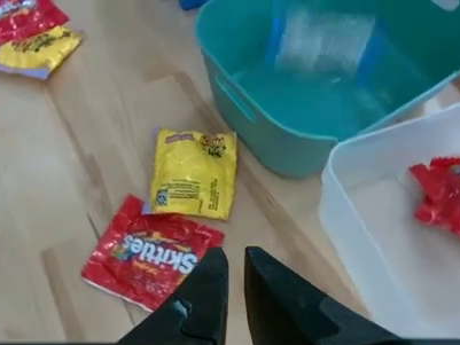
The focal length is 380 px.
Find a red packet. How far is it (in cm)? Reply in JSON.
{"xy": [149, 255], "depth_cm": 26.9}
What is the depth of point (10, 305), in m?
0.263
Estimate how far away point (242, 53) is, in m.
0.324
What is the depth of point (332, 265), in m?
0.269
